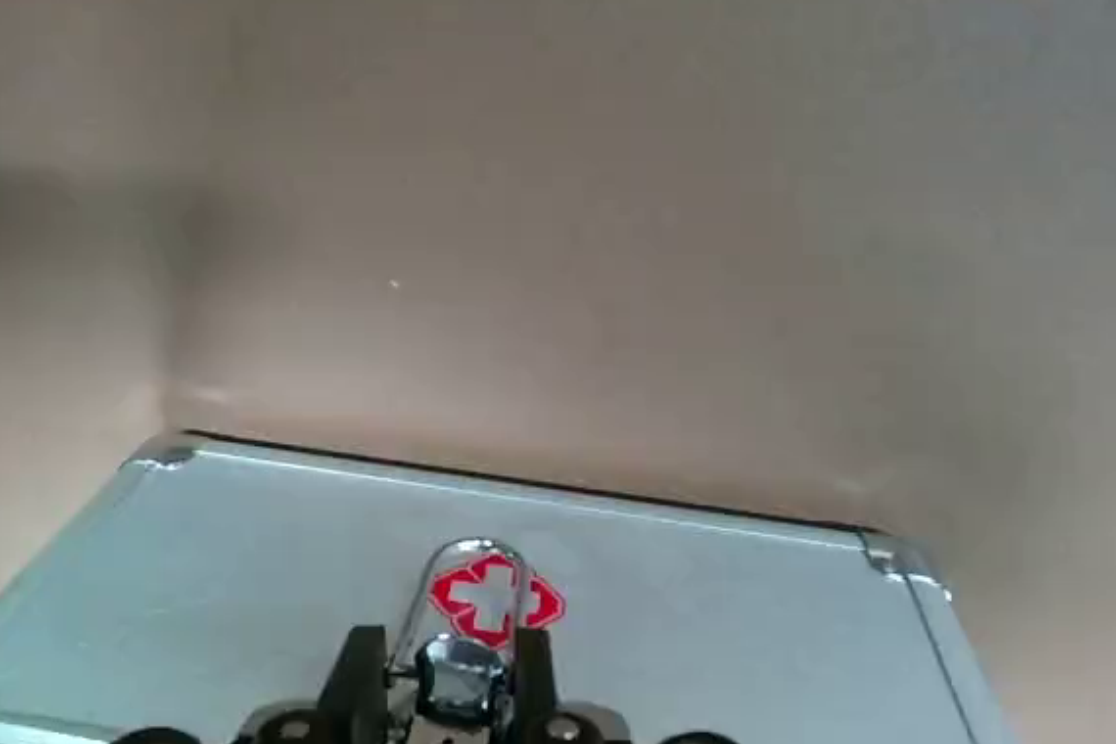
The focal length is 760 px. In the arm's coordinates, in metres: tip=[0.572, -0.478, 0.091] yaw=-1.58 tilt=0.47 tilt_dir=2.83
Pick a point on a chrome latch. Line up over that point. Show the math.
Chrome latch: at (484, 604)
Spot straight below the gripper: (452, 668)
Offset right in the picture ≈ 0.001 m
Offset up in the picture ≈ -0.013 m (measured in the arm's xy plane; from this camera angle, the point appears above the landing spot)
Picture right, in the arm's axes = (cos(yaw), sin(yaw)) = (cos(-1.58), sin(-1.58)) = (-0.009, -1.000)
Picture up, in the arm's axes = (-sin(yaw), cos(yaw)) = (1.000, -0.009)
Move = offset right * picture right + offset up * picture up = 0.001 * (-0.009, -1.000) + (-0.013) * (1.000, -0.009) = (-0.013, -0.001) m
Goal = tip + move = (0.572, -0.478) + (-0.013, -0.001) = (0.559, -0.479) m
Distance to move = sqrt((-0.013)^2 + (-0.001)^2) = 0.013 m
Already lined up (within 0.02 m)? 0.013 < 0.02, so yes
